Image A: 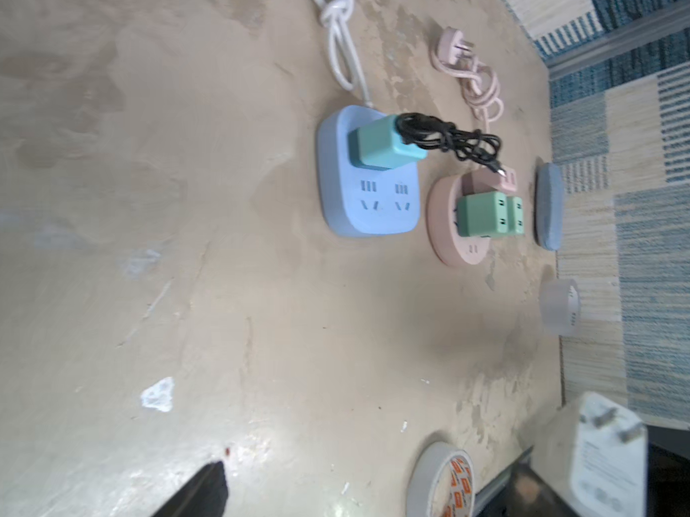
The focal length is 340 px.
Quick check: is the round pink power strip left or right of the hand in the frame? right
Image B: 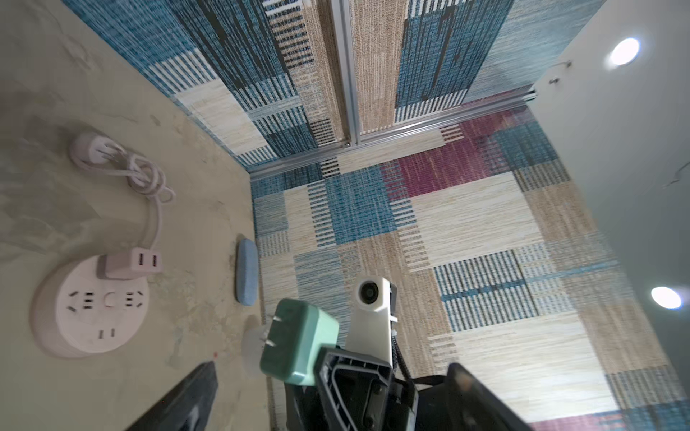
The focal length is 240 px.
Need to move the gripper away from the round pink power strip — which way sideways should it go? right
